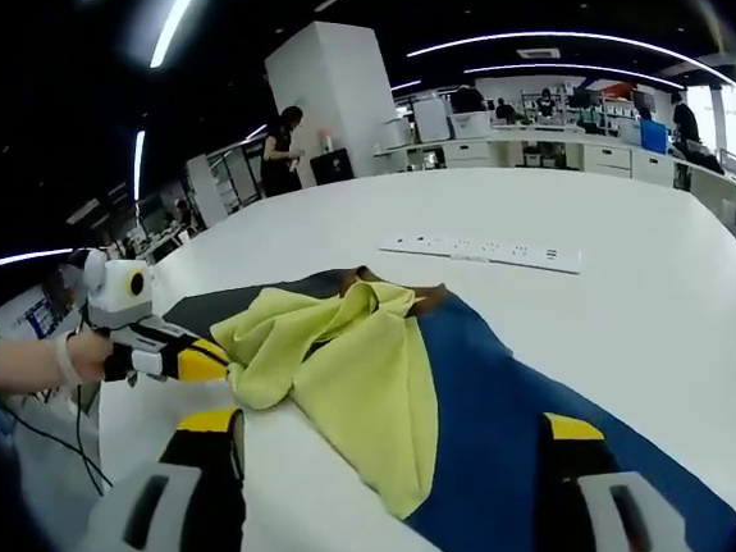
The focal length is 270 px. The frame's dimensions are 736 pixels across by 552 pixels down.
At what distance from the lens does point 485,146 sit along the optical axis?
1.814m

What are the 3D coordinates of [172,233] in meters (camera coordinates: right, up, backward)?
(-3.731, 0.852, -4.120)

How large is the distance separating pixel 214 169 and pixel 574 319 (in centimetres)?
635.8

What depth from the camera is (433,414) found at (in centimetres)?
16.4

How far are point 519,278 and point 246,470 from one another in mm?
331

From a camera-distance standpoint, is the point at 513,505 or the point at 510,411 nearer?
the point at 513,505

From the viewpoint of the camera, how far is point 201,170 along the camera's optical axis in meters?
4.700

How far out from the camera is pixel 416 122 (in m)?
2.075

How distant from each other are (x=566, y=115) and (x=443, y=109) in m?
3.896

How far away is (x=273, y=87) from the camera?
2562 millimetres

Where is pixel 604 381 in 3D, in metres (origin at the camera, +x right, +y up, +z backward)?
(0.177, -0.077, -0.133)

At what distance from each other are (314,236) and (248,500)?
1.761 feet

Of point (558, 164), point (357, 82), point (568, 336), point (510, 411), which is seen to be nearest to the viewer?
point (510, 411)

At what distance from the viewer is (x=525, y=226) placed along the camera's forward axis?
1.231 ft

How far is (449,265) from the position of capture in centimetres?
33.8

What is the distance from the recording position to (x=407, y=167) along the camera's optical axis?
9.378 ft

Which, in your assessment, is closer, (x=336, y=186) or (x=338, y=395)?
(x=338, y=395)

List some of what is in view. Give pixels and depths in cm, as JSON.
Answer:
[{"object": "white power strip", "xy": [480, 252], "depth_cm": 33.9}]
